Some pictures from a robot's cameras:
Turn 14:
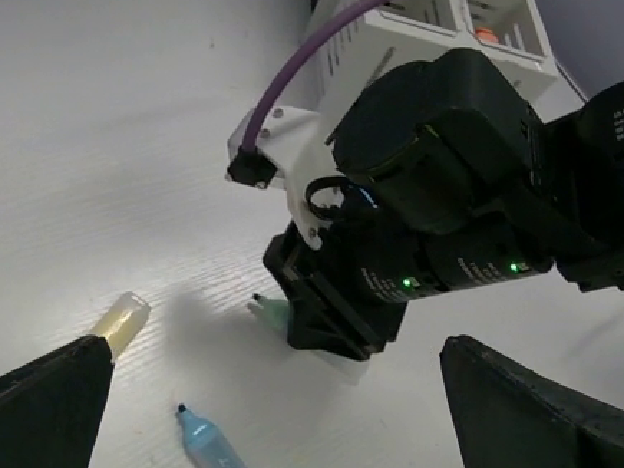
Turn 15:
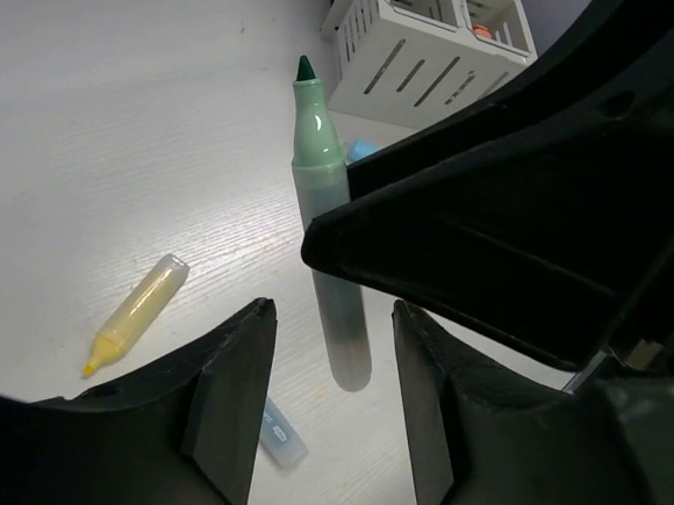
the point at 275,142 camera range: 45 cm.
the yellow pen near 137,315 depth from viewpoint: 33 cm.
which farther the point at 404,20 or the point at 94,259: The point at 404,20.
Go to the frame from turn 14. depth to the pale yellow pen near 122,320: 37 cm.
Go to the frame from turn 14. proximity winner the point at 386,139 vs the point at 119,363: The point at 386,139.
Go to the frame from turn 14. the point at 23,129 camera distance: 42 cm.
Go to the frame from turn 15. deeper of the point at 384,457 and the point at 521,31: The point at 521,31.
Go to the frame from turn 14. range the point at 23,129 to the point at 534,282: 47 cm.
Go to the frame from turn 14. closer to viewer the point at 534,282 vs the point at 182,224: The point at 182,224.
